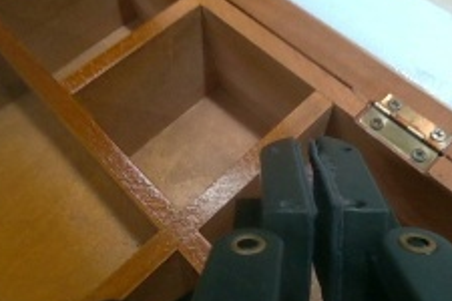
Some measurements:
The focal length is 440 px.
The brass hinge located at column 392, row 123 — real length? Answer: At full length, the brass hinge located at column 392, row 123 measures close to 25 millimeters.
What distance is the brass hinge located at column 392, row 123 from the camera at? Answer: From the viewpoint of this photo, the brass hinge located at column 392, row 123 is 132 millimeters away.
